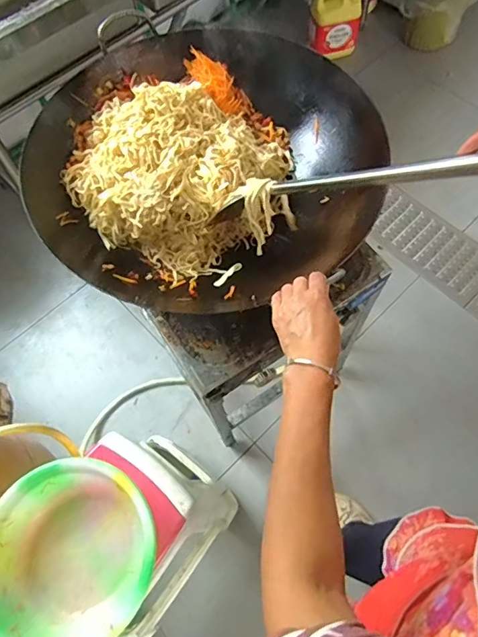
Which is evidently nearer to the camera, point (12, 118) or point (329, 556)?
point (329, 556)

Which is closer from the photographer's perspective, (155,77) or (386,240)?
(155,77)

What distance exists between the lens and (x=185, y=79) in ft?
2.953

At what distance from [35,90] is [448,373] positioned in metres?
1.474

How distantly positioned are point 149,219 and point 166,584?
839mm

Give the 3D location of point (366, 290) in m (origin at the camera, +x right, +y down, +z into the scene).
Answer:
(0.245, -0.055, 0.894)

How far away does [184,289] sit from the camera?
77.3cm

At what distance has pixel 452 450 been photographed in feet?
4.666

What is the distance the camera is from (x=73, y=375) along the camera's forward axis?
153.2 centimetres

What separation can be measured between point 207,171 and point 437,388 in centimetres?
106.3

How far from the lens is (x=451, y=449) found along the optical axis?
142.4 cm

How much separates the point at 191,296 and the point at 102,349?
0.897 m

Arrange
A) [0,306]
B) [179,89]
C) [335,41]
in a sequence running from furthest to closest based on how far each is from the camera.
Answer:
[335,41]
[0,306]
[179,89]

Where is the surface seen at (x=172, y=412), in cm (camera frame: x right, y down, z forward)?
(-20.5, 28.7, 145.1)

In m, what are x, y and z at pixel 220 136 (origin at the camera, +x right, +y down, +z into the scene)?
(-0.033, -0.333, 0.835)

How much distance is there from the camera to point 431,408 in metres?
1.456

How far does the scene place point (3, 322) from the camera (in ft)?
5.337

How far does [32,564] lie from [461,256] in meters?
1.542

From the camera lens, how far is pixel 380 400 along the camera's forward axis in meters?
1.469

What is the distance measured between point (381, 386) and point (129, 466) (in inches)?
33.95

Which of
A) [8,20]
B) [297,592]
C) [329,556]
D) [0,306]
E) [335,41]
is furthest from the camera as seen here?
[335,41]

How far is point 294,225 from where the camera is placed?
30.75 inches

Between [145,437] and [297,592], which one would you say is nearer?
[297,592]
